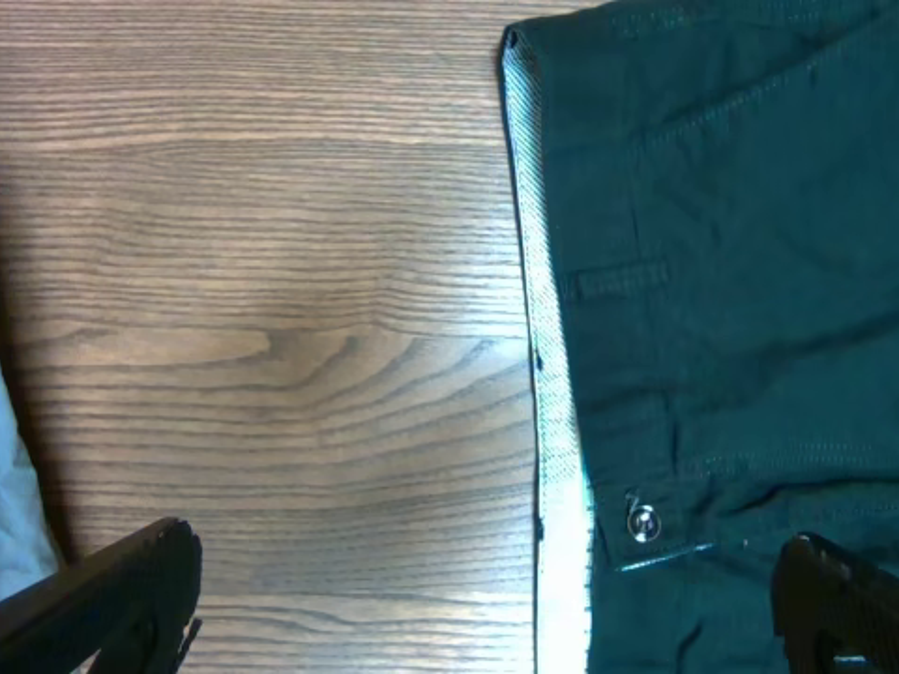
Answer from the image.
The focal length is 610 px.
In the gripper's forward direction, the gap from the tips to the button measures 145 millimeters.
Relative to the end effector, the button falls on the right.
